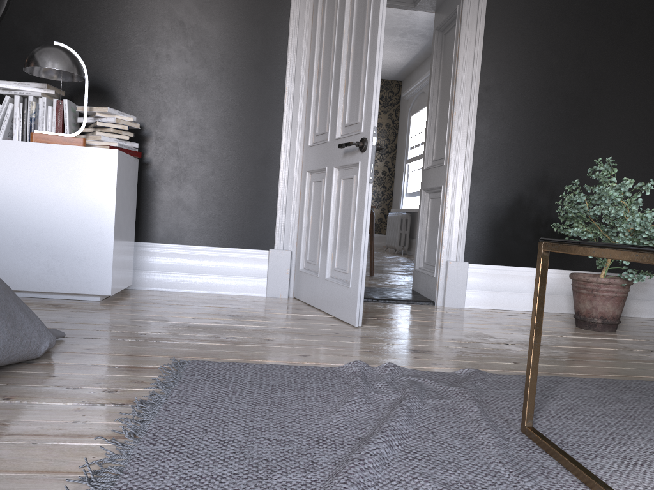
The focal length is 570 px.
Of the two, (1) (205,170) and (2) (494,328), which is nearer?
(2) (494,328)

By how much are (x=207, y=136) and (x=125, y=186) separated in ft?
2.40

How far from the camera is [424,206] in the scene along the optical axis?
4732 millimetres

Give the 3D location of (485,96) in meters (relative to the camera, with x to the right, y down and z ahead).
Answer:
(1.15, -1.17, 4.12)

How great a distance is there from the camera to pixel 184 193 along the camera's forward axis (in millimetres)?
3917

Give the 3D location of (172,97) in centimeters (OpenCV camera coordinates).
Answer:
(-105, -109, 386)

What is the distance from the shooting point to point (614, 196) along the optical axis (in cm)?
339

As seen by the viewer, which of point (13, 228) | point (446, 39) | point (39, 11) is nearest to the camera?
point (13, 228)

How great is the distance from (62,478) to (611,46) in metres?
4.51

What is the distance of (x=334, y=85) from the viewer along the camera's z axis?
3.49 metres

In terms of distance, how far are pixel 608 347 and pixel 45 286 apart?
10.3 feet

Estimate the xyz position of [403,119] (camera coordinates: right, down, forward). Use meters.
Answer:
(1.73, -3.07, 12.72)

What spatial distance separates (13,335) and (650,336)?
3449 mm

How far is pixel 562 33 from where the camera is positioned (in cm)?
415

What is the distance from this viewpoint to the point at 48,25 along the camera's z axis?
374 cm

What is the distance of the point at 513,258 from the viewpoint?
13.9ft

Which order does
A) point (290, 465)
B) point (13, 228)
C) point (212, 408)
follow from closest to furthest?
point (290, 465) < point (212, 408) < point (13, 228)

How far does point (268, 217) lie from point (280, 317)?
1.00 meters

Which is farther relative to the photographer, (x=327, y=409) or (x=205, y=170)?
(x=205, y=170)

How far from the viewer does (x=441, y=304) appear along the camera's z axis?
4.19 meters

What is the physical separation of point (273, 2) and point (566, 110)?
226cm

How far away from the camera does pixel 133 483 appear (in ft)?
3.79
